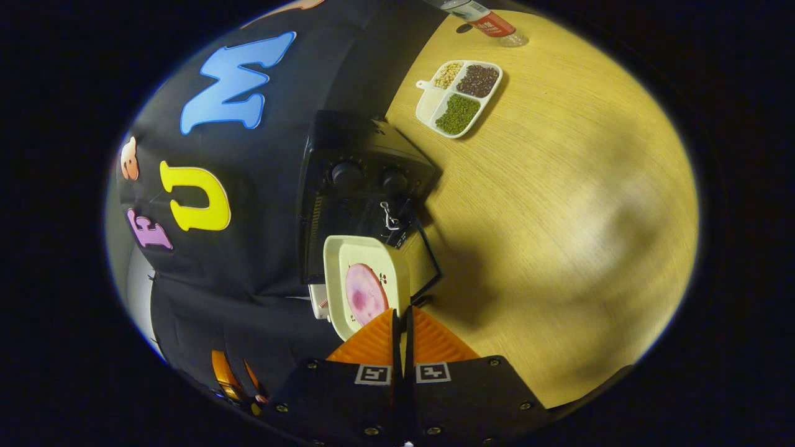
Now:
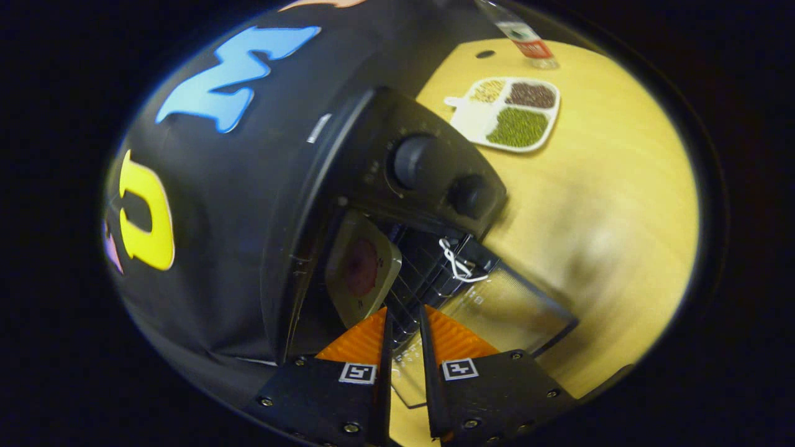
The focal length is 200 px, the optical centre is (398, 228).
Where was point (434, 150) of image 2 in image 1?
[348, 166]
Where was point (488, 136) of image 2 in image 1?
[437, 121]
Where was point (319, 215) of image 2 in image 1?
[306, 198]
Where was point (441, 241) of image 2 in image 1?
[382, 202]
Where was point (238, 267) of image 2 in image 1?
[280, 216]
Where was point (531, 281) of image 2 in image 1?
[445, 236]
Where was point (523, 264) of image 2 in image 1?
[442, 222]
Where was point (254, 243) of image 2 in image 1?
[292, 198]
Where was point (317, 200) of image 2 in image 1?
[303, 194]
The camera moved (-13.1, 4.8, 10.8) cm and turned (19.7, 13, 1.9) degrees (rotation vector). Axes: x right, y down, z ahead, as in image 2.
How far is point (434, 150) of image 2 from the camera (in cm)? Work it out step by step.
In image 1: (348, 166)
Lens distortion: too large to triangulate
Depth by eye ≈ 10.7 cm
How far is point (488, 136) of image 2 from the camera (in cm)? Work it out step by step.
In image 1: (437, 121)
Lens distortion: too large to triangulate
Depth by eye ≈ 21.7 cm
